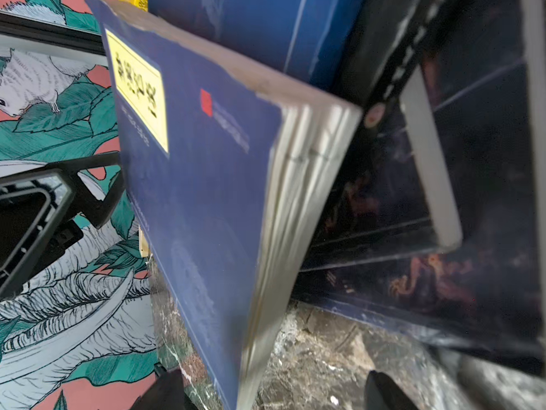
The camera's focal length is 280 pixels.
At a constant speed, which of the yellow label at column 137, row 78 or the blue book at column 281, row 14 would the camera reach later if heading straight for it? the yellow label
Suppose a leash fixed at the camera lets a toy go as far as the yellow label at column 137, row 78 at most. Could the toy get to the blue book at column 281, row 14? yes
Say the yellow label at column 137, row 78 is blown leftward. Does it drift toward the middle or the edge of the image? the edge
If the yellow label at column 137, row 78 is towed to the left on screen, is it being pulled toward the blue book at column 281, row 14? no
